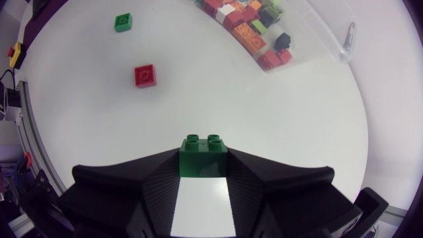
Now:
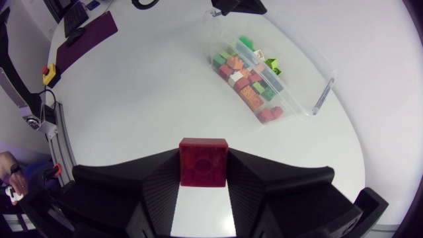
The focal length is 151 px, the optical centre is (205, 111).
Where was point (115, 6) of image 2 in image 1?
out of view
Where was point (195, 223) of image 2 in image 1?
[186, 209]
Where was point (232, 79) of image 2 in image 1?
[221, 13]
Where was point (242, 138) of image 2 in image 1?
[239, 90]
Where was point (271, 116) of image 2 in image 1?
[278, 61]
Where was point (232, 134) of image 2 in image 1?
[226, 85]
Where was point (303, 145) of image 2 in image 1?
[313, 102]
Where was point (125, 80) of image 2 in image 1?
[86, 35]
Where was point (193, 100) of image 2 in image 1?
[170, 42]
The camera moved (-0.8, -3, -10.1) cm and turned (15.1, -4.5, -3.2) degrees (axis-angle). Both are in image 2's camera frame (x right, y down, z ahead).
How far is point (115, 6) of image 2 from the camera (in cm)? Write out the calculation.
Match in image 1: out of view, so can't triangulate
Depth ≈ 53.1 cm
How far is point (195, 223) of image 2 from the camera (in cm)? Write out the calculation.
Match in image 1: (186, 209)
Lens distortion: too large to triangulate
Depth ≈ 28.1 cm
